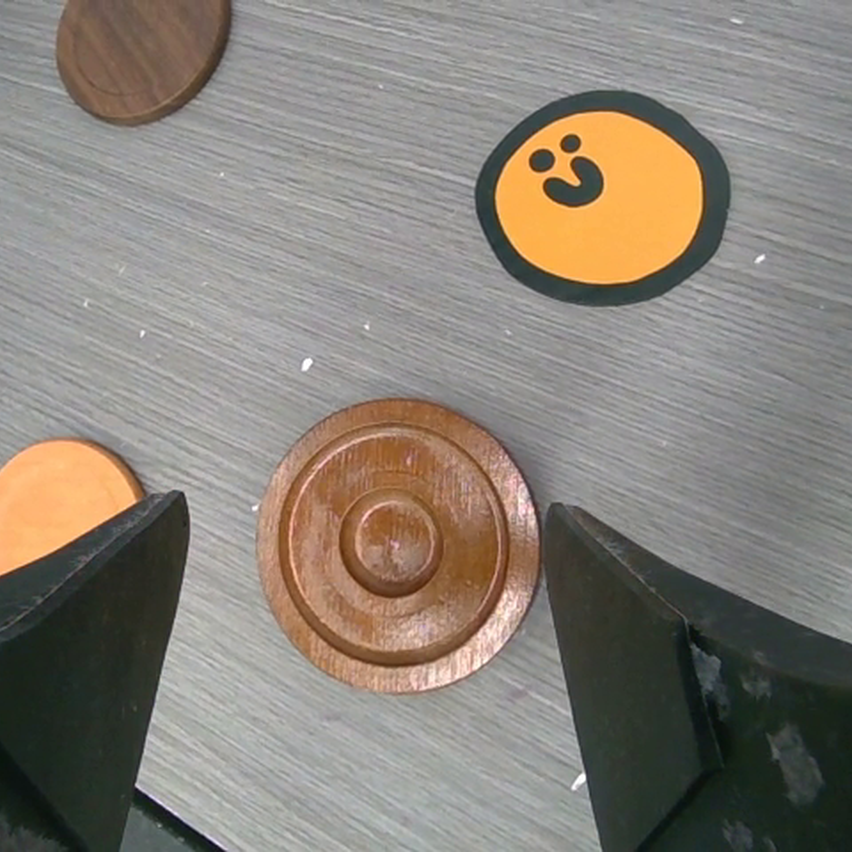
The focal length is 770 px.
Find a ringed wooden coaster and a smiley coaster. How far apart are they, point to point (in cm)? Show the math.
Ringed wooden coaster: pixel (398, 551), depth ≈ 28.9 cm
Smiley coaster: pixel (602, 190), depth ≈ 28.5 cm
Difference in the image plane ≈ 15.5 cm
Depth difference = 28.9 − 28.5 = 0.4 cm
Straight-line distance = √(difference in the image plane² + depth difference²) = √(15.5² + 0.4²) = 15.5 cm
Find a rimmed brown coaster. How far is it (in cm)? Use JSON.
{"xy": [135, 45], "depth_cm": 35.0}
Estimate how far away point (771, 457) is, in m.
0.261
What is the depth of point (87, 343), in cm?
34.7
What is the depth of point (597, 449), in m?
0.278
